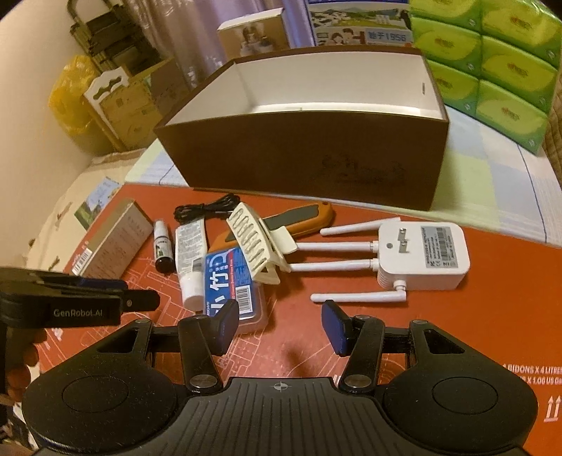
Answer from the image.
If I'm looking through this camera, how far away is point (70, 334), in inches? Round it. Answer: About 11 inches.
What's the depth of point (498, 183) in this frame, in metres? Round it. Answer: It's roughly 0.25 metres from the lens.
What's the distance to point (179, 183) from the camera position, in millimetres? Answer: Somewhere near 402 millimetres.
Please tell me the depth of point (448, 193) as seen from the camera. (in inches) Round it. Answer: Depth: 11 inches.
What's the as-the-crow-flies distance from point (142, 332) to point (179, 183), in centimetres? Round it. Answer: Somewhere around 37 centimetres.
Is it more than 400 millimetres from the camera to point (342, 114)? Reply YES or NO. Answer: NO
